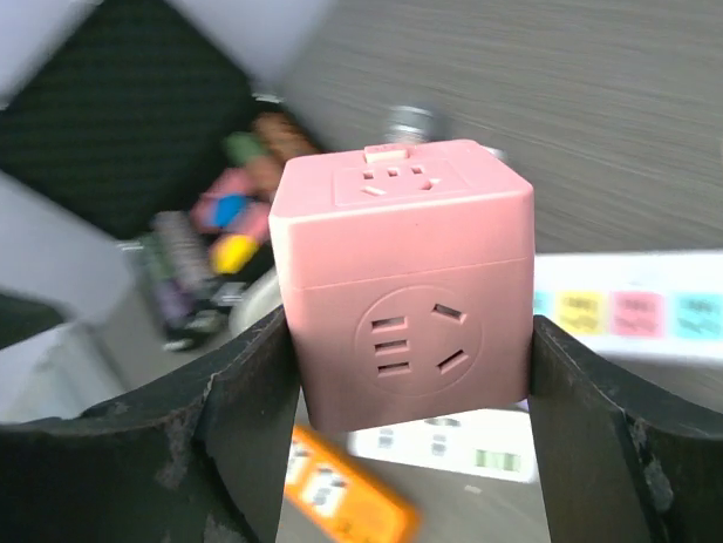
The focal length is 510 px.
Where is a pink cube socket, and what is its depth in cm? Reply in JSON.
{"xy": [401, 221], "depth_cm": 11.0}
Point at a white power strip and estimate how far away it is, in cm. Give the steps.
Pixel: (670, 307)
Edges: (679, 252), (679, 362)
Span in the image = 362 - 252 = 110 px
True span: about 8.1 cm
Depth = focal length * true span / span in the image = 510 * 8.1 / 110 = 37.6 cm
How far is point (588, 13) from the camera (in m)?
0.539
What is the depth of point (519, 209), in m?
0.112
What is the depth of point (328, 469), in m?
0.434
